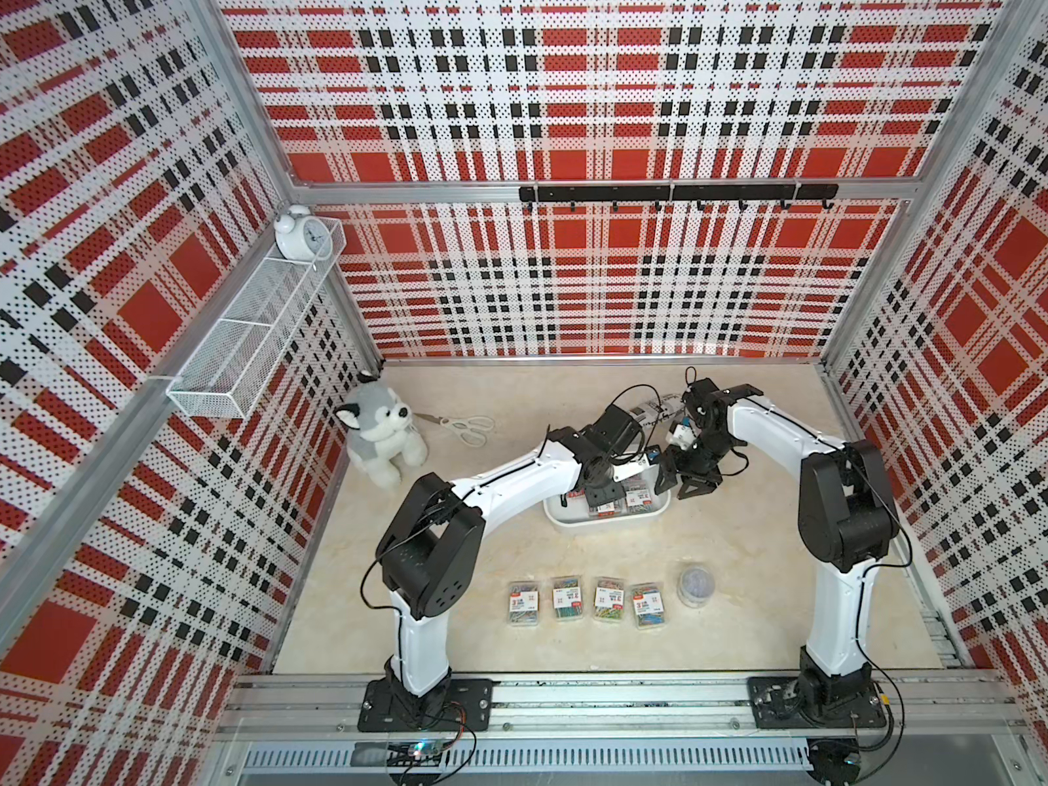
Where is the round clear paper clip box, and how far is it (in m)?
(696, 582), 0.846 m
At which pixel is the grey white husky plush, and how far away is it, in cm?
(384, 441), 93.6 cm
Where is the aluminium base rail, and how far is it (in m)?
(625, 702), 0.762 m
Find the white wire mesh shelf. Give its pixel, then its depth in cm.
(226, 373), 69.8 cm
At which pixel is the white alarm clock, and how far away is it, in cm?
(299, 235), 81.0 cm
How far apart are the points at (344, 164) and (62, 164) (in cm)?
42.5
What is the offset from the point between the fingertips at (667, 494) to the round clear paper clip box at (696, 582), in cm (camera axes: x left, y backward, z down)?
-3.7, 8.6, 14.0
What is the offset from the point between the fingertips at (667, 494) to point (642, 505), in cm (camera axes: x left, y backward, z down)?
4.7, -1.4, 2.4
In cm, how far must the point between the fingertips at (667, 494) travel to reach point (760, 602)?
25.0
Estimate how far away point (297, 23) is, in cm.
73.0
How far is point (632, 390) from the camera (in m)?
0.76
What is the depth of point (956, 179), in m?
0.86
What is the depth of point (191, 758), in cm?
68.8
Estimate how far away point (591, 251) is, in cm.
105.0
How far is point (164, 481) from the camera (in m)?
0.65
